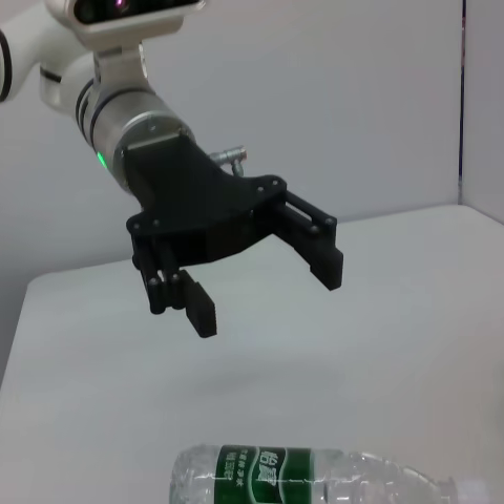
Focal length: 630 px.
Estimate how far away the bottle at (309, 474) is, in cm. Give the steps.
Actual size ≈ 14.3 cm
Edge pixels: (171, 474), (423, 474)
Size in the image = 423 − 171 = 252 px
Distance = focal length × actual size ÷ size in the image = 630 × 14.3 ÷ 252 = 35.8 cm
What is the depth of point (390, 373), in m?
0.54
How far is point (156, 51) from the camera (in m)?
0.78
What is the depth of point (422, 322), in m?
0.60
